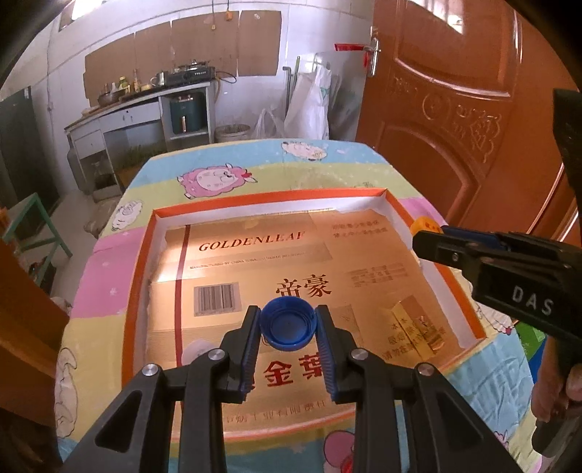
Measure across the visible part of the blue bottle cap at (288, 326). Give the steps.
Physical size ~ 3.1 cm
Edge pixels: (288, 295), (288, 351)
Size in the image = 351 - 295 = 56 px
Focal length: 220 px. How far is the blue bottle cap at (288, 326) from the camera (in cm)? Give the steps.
Distance from the camera = focal length * physical size / size in the image = 220 * 3.1 / 56 = 12.2 cm
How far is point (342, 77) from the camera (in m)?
1.196
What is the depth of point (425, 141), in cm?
53.9
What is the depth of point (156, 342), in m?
0.152
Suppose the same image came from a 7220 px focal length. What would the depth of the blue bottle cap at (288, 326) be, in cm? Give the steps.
Distance from the camera = focal length * physical size / size in the image = 7220 * 3.1 / 56 = 399.7 cm
